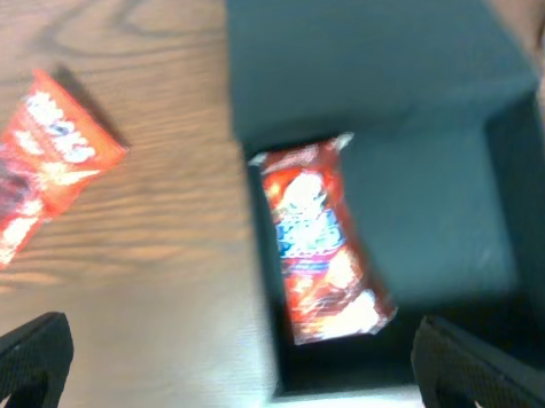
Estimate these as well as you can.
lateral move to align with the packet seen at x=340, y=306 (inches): 2.8 to the right
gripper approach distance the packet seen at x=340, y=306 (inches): 5.1
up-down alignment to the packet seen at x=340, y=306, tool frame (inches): 4.2 down
